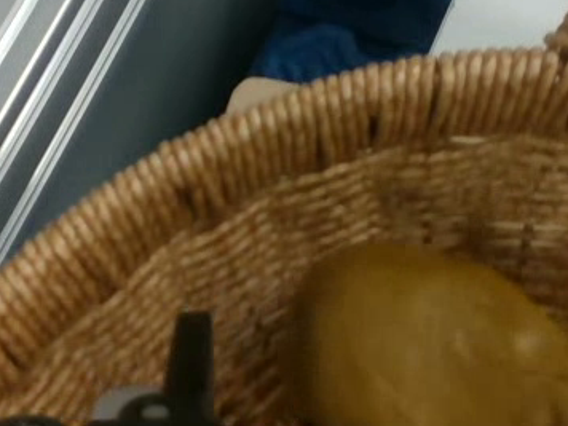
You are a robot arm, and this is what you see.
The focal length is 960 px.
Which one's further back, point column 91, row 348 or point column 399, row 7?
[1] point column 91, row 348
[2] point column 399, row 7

2

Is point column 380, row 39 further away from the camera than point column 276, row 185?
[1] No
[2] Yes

2

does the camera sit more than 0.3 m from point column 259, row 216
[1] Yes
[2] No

2

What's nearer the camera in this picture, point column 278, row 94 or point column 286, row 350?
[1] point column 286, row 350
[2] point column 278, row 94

2

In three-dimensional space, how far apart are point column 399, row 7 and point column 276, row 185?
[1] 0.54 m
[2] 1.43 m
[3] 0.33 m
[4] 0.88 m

3

